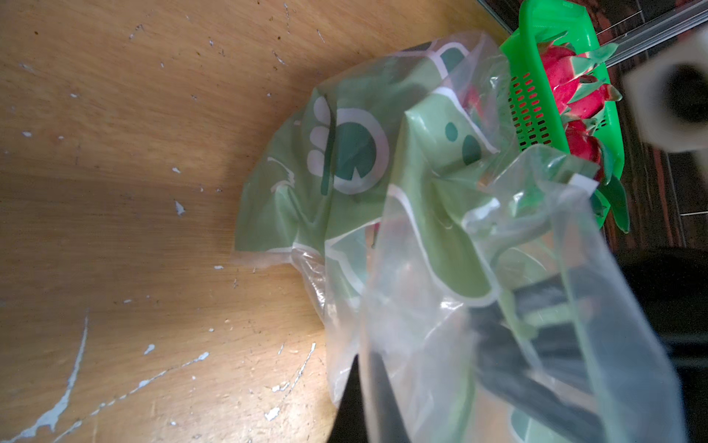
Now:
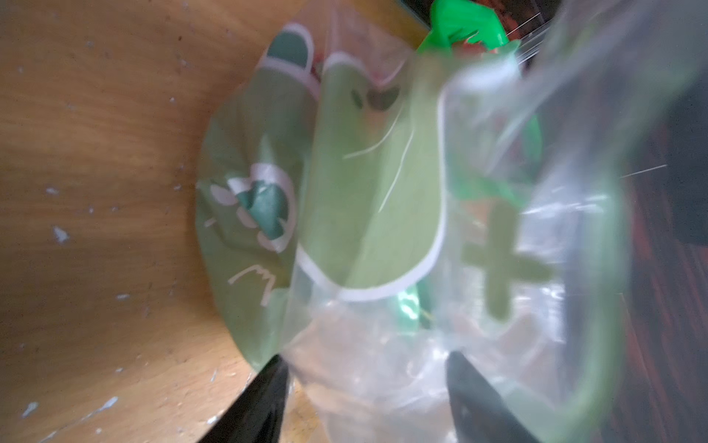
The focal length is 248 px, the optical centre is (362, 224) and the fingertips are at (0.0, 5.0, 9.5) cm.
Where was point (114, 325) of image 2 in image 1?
[211, 291]
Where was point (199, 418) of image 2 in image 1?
[266, 385]
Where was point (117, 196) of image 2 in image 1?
[221, 179]
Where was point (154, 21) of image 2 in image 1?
[260, 22]
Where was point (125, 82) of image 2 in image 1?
[234, 78]
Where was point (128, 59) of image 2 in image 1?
[238, 57]
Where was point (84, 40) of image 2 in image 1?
[207, 40]
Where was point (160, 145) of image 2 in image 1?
[256, 136]
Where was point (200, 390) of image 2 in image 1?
[269, 360]
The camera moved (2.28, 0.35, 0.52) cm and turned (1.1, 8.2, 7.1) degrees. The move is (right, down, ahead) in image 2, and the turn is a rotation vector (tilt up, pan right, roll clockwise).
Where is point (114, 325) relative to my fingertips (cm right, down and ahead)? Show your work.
Same point in image 1: (211, 291)
Lens distortion: small
Corrected for the turn = (211, 291) rotated by (-1.1, -8.2, -7.1) degrees = (168, 326)
Shift in x = 168 - 114 = 54 px
Pixels from centre = 168 - 362 = -194 px
Depth = (focal length × move right - pixels from centre × move ahead) / shift = (248 × 2.28 - (-194) × 0.52) / 54 = (565.44 - (-100.88)) / 54 = 666.32 / 54 = 12.3 cm
Right of the camera ≈ -12.4 cm
Down from the camera ≈ 4.7 cm
Offset = (right, down, depth) - fingertips = (-12.4, 4.7, 12.3) - (0.0, 5.0, 9.5) = (-12.4, -0.3, 2.8) cm
Between the fingers? no
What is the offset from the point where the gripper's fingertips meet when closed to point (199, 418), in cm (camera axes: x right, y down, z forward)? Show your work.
Same point in image 1: (266, 385)
Lens distortion: small
Corrected for the turn = (266, 385) rotated by (-1.1, -8.2, -7.1) degrees = (244, 416)
Shift in x = 244 - 199 = 45 px
Pixels from centre = 244 - 362 = -118 px
Depth = (focal length × move right - pixels from centre × move ahead) / shift = (248 × 2.28 - (-118) × 0.52) / 45 = (565.44 - (-61.36)) / 45 = 626.8 / 45 = 13.9 cm
Right of the camera ≈ -9.2 cm
Down from the camera ≈ 10.2 cm
Offset = (right, down, depth) - fingertips = (-9.2, 10.2, 13.9) - (0.0, 5.0, 9.5) = (-9.2, 5.2, 4.4) cm
Between the fingers? no
